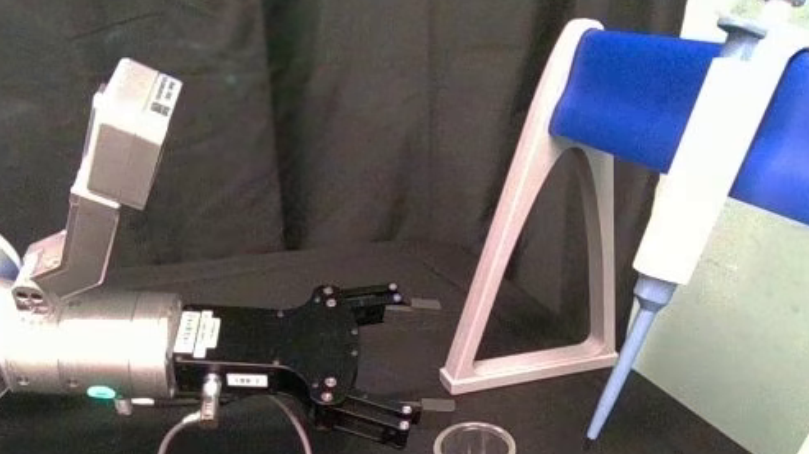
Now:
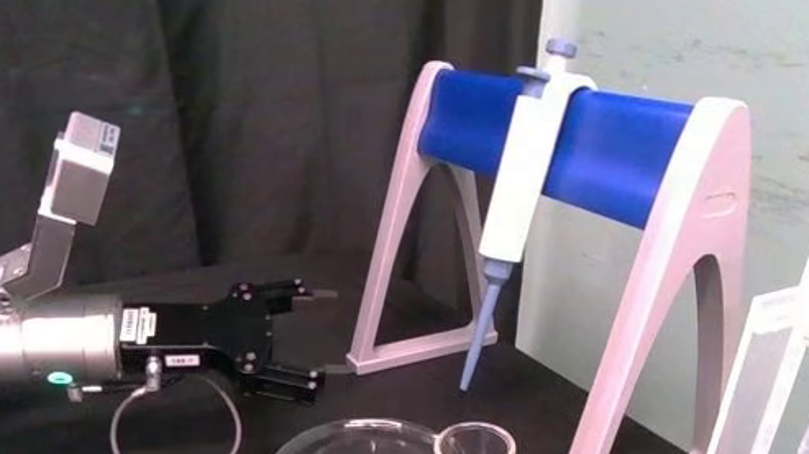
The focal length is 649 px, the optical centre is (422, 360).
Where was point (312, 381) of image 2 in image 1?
[404, 419]
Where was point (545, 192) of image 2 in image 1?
[734, 193]
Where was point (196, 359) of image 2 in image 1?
[263, 380]
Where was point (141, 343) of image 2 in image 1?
[200, 356]
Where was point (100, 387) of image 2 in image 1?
[152, 400]
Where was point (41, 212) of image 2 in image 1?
[76, 191]
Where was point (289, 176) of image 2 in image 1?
[386, 155]
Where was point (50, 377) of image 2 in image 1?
[89, 391]
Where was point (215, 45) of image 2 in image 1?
[316, 3]
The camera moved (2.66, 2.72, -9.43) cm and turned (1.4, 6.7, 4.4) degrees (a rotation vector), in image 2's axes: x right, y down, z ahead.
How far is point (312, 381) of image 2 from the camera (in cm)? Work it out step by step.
Same point in image 1: (404, 419)
Lens distortion: small
Without the rotation = (404, 419) rotated by (-1.4, -6.7, -4.4) degrees = (333, 440)
Parallax in y = 440 − 381 = 59 px
Pixels from centre = 440 − 360 = 80 px
Depth = (focal length × move down − pixels from centre × move ahead) ÷ parallax = (649 × 2.72 − 80 × (-9.43)) ÷ 59 = (1765.28 − (-754.4)) ÷ 59 = 2519.68 ÷ 59 = 42.7 cm
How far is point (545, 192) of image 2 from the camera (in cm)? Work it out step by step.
Same point in image 1: (734, 193)
Lens distortion: small
Without the rotation = (734, 193) rotated by (-1.4, -6.7, -4.4) degrees = (631, 198)
Parallax in x = 631 − 545 = 86 px
Pixels from centre = 631 − 422 = 209 px
Depth = (focal length × move right − pixels from centre × move ahead) ÷ parallax = (649 × 2.66 − 209 × (-9.43)) ÷ 86 = (1726.34 − (-1970.87)) ÷ 86 = 3697.21 ÷ 86 = 43.0 cm
